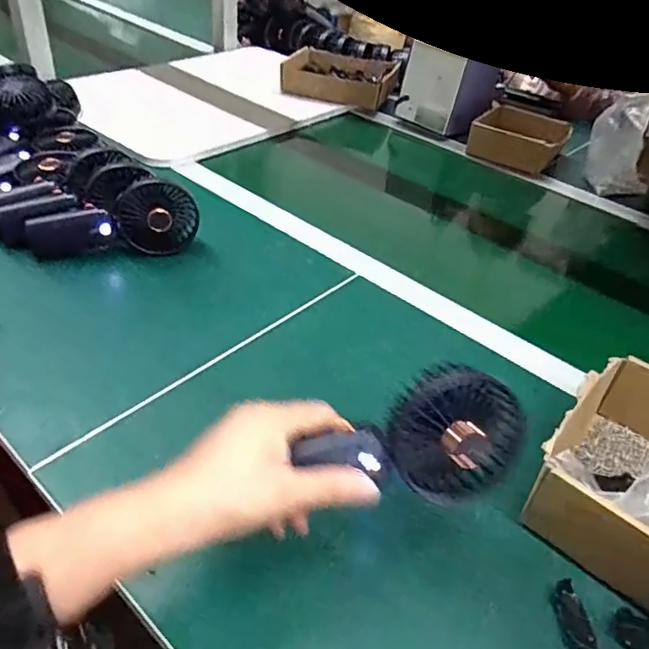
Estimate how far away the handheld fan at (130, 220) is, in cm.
66.6
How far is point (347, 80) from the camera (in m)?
1.18
